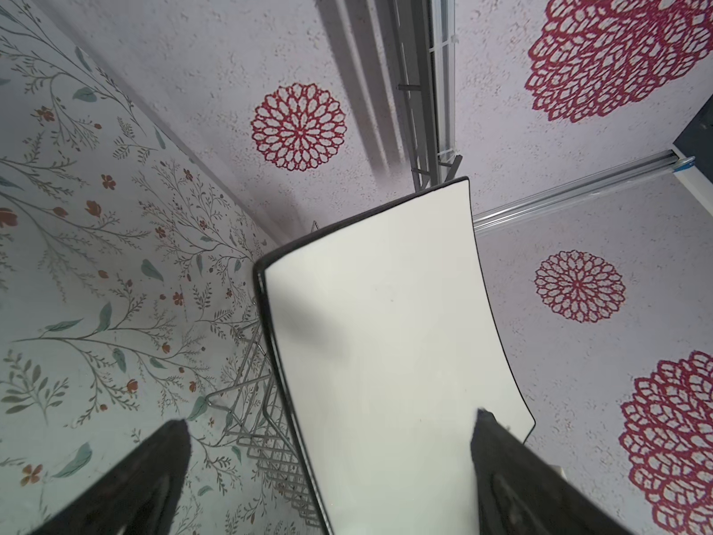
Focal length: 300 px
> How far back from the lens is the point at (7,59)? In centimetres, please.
23.9
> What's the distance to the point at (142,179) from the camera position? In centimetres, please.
35.2
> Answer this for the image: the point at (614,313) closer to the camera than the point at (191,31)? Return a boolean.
false
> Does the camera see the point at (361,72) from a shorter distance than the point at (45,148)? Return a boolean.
false
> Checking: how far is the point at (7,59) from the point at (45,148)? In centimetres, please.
7.7
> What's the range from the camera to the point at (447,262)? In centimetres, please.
22.2
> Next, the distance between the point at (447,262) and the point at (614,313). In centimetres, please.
71.3
